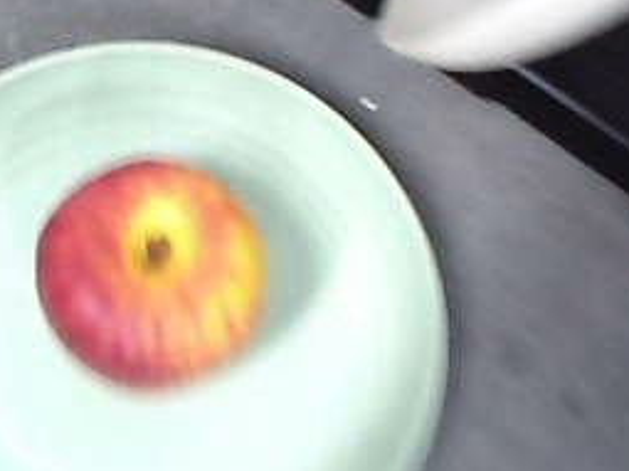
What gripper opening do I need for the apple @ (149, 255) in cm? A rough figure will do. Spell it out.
Seven centimetres
